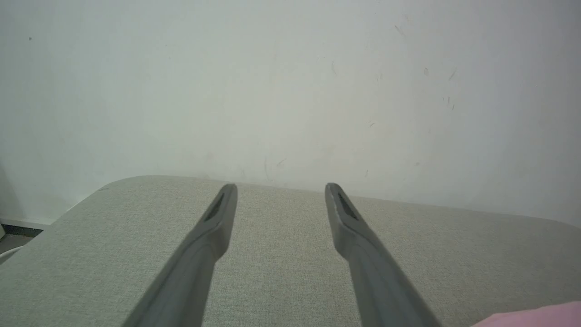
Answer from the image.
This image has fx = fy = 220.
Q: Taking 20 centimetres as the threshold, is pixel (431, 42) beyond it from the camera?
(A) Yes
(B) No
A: A
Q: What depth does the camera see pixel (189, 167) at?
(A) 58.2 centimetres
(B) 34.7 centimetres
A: A
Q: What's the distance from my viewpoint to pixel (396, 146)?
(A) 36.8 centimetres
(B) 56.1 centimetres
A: B
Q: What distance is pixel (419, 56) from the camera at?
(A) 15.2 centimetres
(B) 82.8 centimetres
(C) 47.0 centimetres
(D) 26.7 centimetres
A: C
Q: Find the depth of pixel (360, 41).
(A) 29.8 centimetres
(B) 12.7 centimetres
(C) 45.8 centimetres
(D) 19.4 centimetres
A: C
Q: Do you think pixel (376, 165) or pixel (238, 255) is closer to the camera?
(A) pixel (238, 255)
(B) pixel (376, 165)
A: A
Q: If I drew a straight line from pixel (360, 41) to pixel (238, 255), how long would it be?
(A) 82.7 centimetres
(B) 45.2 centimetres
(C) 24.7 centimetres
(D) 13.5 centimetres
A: B
